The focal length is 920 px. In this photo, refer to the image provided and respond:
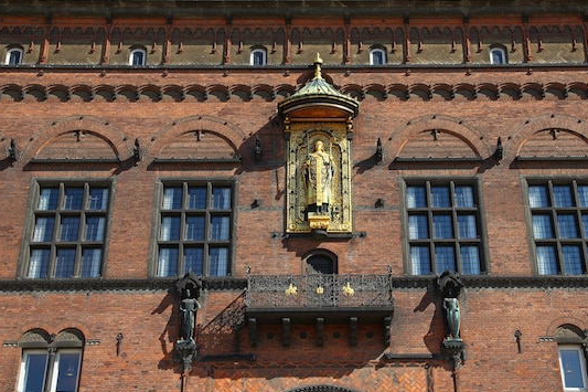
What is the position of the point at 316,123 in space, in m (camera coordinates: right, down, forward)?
(0.61, -2.00, 25.34)

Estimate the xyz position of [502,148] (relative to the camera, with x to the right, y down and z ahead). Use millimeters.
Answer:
(5651, -1285, 24857)

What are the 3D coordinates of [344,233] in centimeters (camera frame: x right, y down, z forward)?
(131, 97, 2376)

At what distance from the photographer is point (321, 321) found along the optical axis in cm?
2202

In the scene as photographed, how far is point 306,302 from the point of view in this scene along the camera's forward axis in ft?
72.6

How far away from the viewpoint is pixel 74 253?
78.9ft

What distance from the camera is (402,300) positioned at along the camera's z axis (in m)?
22.9

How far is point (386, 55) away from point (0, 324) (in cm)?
1281

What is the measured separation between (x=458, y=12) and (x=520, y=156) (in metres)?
4.78

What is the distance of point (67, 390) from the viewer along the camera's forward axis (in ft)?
72.8

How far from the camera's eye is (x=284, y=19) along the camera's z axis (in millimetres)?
26853

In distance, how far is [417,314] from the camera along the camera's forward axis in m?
22.7

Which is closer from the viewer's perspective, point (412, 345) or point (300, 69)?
point (412, 345)

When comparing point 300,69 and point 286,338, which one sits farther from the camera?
point 300,69

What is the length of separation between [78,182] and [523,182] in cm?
1189

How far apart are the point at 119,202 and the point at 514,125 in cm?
1097

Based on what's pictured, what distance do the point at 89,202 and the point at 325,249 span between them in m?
6.45

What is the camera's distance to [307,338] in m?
22.4

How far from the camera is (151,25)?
2689 centimetres

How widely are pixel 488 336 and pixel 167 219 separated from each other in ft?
28.9
